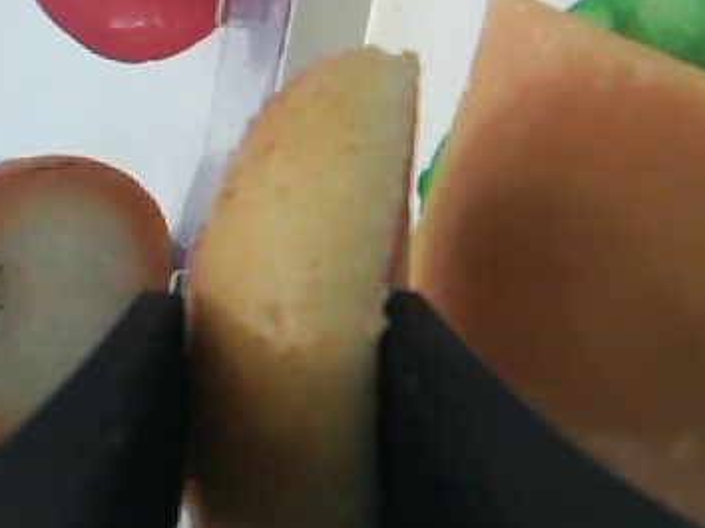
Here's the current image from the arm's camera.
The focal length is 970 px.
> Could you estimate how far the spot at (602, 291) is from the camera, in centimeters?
17.6 centimeters
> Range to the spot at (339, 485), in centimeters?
10.3 centimeters
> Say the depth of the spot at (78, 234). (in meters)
0.298 meters
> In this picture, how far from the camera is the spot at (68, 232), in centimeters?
29.6 centimeters
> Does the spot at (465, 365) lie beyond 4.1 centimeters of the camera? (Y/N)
Y
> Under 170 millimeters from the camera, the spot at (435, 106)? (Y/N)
N
